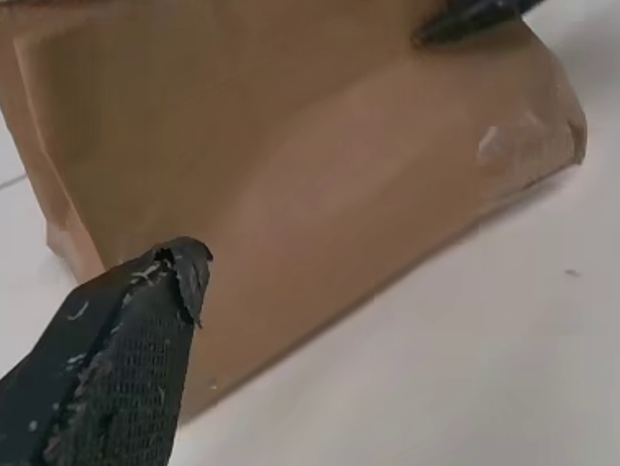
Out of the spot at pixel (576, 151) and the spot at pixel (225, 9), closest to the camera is the spot at pixel (225, 9).
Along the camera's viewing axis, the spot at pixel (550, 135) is 26.6 cm out.
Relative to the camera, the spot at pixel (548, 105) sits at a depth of 26.4 cm.
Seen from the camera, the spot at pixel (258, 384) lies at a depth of 24.5 cm.
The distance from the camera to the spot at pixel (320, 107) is 23.2 cm.
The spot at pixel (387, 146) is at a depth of 24.2 cm.
